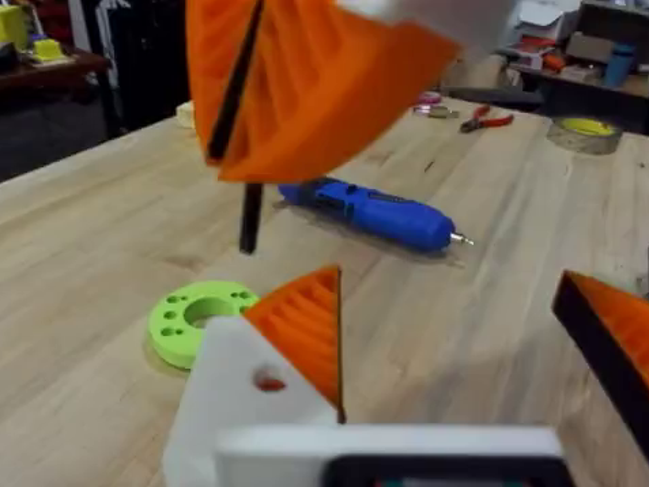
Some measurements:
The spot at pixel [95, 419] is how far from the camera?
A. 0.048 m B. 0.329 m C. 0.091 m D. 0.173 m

B

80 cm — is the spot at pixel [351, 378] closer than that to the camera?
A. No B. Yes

B

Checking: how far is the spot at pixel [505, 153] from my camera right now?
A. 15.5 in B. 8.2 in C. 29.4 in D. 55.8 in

C

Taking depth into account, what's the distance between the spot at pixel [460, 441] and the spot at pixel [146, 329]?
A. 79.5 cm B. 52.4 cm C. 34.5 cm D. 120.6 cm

C

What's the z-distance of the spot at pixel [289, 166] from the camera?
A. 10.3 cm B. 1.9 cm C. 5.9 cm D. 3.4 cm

A

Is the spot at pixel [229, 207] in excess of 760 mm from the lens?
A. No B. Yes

A

